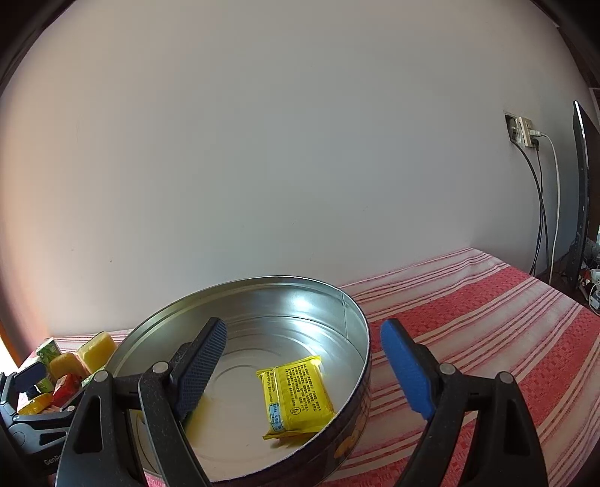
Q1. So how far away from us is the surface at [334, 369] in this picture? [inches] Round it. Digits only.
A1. 8

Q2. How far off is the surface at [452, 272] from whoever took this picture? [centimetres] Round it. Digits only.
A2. 35

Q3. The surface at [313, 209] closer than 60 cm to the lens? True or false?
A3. true

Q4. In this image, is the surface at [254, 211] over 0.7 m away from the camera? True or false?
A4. false

